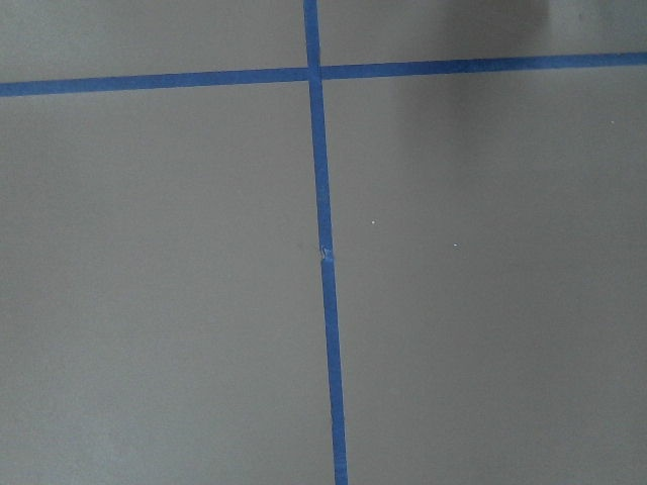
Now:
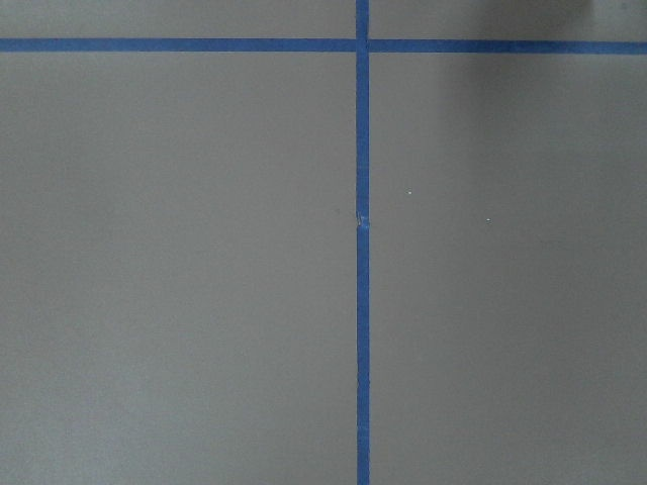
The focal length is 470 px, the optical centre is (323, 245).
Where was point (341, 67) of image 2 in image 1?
[294, 97]
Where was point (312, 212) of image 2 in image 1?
[274, 248]
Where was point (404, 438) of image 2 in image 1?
[383, 472]
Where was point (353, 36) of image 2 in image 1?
[304, 65]
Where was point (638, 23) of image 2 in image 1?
[597, 35]
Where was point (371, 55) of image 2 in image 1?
[324, 82]
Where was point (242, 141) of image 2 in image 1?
[196, 180]
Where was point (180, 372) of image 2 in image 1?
[147, 421]
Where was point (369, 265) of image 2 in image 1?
[336, 298]
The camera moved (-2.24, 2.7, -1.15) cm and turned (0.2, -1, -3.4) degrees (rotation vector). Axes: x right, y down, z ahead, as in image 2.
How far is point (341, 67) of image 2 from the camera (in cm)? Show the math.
Match in image 1: (294, 97)
Lens distortion: small
Corrected for the turn = (294, 97) rotated by (-0.2, 1, 3.4) degrees = (311, 98)
Parallax in y = 98 - 67 = 31 px
Pixels from centre = 98 - 245 = -147 px
Depth = (focal length × move down - pixels from centre × move ahead) / parallax = (470 × 2.7 - (-147) × (-1.15)) / 31 = (1269 - 169.05) / 31 = 1099.95 / 31 = 35.5 cm
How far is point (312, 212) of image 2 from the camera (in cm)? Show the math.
Match in image 1: (274, 248)
Lens distortion: small
Corrected for the turn = (274, 248) rotated by (-0.2, 1, 3.4) degrees = (282, 247)
Parallax in y = 247 - 212 = 35 px
Pixels from centre = 247 - 245 = 2 px
Depth = (focal length × move down - pixels from centre × move ahead) / parallax = (470 × 2.7 - 2 × (-1.15)) / 35 = (1269 - (-2.3)) / 35 = 1271.3 / 35 = 36.3 cm
